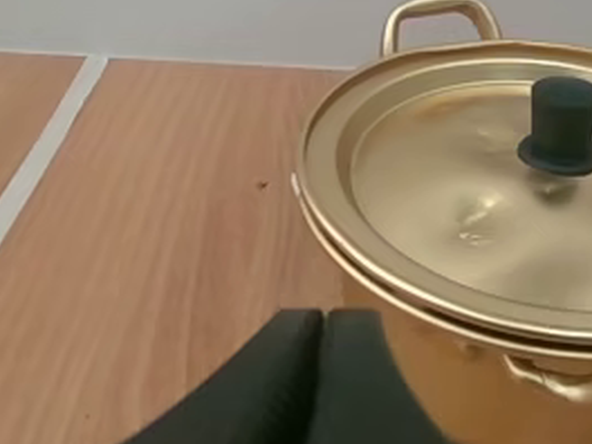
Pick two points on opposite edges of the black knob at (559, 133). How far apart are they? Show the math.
Real size ~ 3.3 cm
Endpoints: (559, 75), (559, 178)
Size in the image = 178 - 75 = 103 px
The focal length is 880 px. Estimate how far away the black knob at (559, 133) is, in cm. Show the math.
Distance from the camera = focal length * real size / size in the image = 880 * 3.3 / 103 = 28.2 cm
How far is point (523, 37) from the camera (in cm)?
48.8
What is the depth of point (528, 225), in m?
0.260
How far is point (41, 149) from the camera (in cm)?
40.4
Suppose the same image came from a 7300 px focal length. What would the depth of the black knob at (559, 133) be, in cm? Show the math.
Distance from the camera = focal length * real size / size in the image = 7300 * 3.3 / 103 = 233.9 cm
